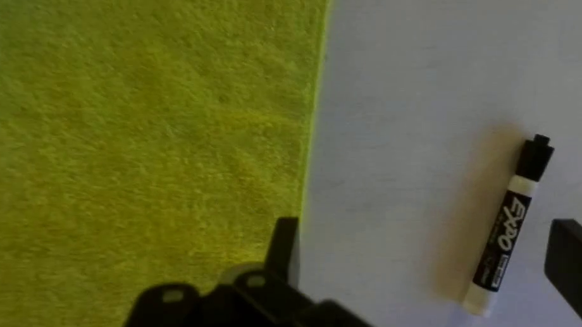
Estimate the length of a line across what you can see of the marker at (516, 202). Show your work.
Real span ≈ 12.4 cm
Edge pixels: (472, 313), (543, 136)
Span in the image = √((543 − 472)² + (313 − 136)²) = 191 px
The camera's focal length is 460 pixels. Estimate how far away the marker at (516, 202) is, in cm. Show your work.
Depth = focal length × real span / span in the image = 460 × 12.4 / 191 = 29.9 cm
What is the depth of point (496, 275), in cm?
29.8
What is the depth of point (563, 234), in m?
0.150
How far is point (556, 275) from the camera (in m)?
0.154
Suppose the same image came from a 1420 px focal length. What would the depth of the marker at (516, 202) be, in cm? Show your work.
Depth = focal length × real span / span in the image = 1420 × 12.4 / 191 = 92.2 cm
